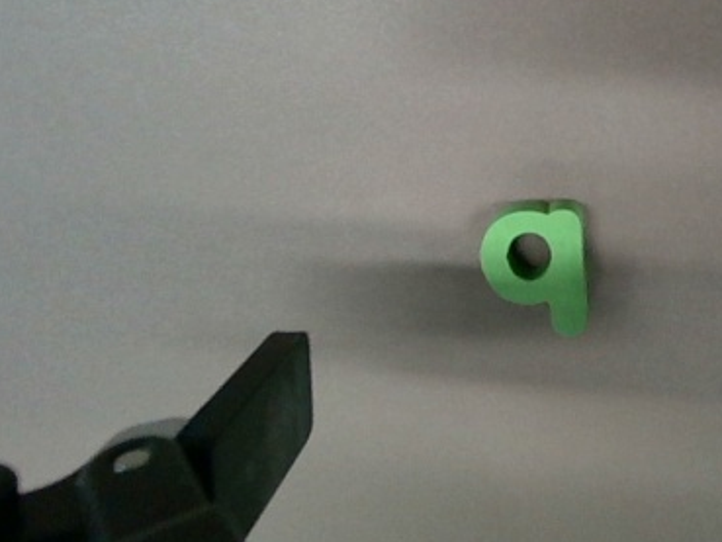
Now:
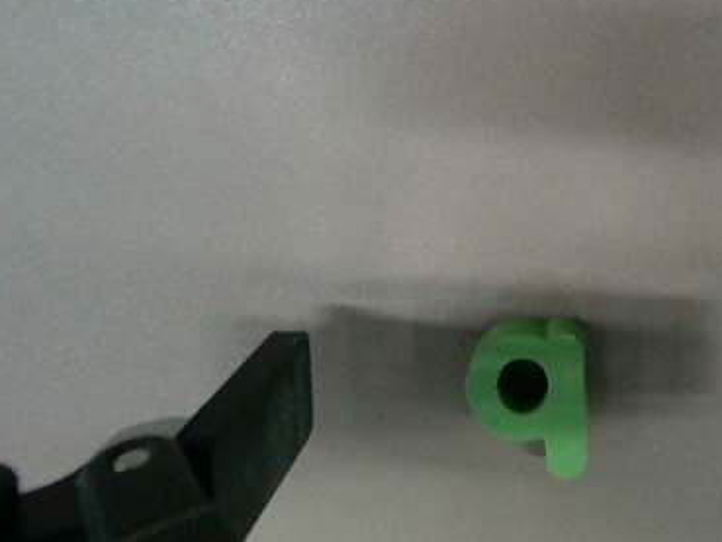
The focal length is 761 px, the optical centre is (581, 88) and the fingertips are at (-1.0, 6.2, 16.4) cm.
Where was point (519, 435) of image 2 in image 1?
[527, 298]
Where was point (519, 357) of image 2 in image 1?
[525, 231]
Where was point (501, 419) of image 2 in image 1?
[511, 285]
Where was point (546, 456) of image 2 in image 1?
[551, 317]
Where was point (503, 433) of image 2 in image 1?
[513, 296]
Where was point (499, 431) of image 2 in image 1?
[510, 295]
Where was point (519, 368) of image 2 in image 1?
[526, 240]
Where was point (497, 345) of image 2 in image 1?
[506, 221]
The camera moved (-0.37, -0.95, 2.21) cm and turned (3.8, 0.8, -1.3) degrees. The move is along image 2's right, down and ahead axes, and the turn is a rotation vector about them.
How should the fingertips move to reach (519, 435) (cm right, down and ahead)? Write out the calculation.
In image 1: (527, 298)
Lens distortion: small
Without the rotation = (527, 298) rotated by (-3.8, -0.8, 1.3) degrees = (510, 352)
Parallax in y = 352 - 435 = -83 px
Pixels from centre = 352 - 88 = 264 px
Depth = (focal length * move down - pixels from centre * move ahead) / parallax = (761 * (-0.95) - 264 * 2.21) / (-83) = (-722.95 - 583.44) / (-83) = -1306.39 / (-83) = 15.7 cm
Right of the camera = (x - centre x) * depth / focal length = (519 - 581) * 15.7 / 761 = -1.3 cm
Down from the camera = (y - centre y) * depth / focal length = (435 - 88) * 15.7 / 761 = 7.2 cm
Offset = (right, down, depth) - fingertips = (-1.3, 7.2, 15.7) - (-1.0, 6.2, 16.4) = (-0.3, 1.0, -0.7) cm
Between the fingers? yes
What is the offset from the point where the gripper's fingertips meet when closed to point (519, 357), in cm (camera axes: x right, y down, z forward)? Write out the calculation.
In image 1: (525, 231)
Lens distortion: small
Without the rotation = (525, 231) rotated by (-3.8, -0.8, 1.3) degrees = (510, 283)
Parallax in y = 283 - 357 = -74 px
Pixels from centre = 283 - 88 = 195 px
Depth = (focal length * move down - pixels from centre * move ahead) / parallax = (761 * (-0.95) - 195 * 2.21) / (-74) = (-722.95 - 430.95) / (-74) = -1153.9 / (-74) = 15.6 cm
Right of the camera = (x - centre x) * depth / focal length = (519 - 581) * 15.6 / 761 = -1.3 cm
Down from the camera = (y - centre y) * depth / focal length = (357 - 88) * 15.6 / 761 = 5.5 cm
Offset = (right, down, depth) - fingertips = (-1.3, 5.5, 15.6) - (-1.0, 6.2, 16.4) = (-0.3, -0.7, -0.8) cm
Between the fingers? yes
